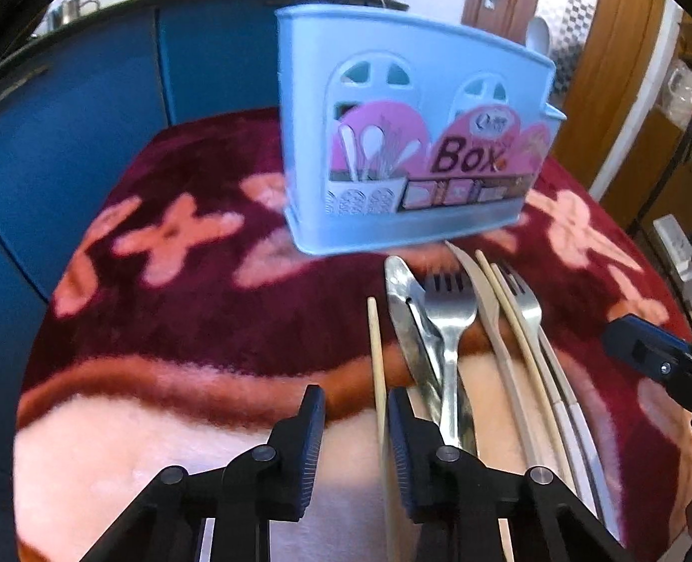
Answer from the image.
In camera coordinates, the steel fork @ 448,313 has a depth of 139 millimeters.
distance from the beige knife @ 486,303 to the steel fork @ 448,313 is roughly 30 millimeters
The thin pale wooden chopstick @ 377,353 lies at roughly 134 millimeters from the camera.
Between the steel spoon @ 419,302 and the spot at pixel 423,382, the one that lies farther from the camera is the steel spoon @ 419,302.
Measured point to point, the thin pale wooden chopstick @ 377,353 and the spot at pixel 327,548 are 87 millimeters apart.
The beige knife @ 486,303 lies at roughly 152 millimeters from the camera.
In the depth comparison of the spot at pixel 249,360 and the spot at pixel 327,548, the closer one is the spot at pixel 327,548.
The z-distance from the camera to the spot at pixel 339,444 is 110 millimeters.
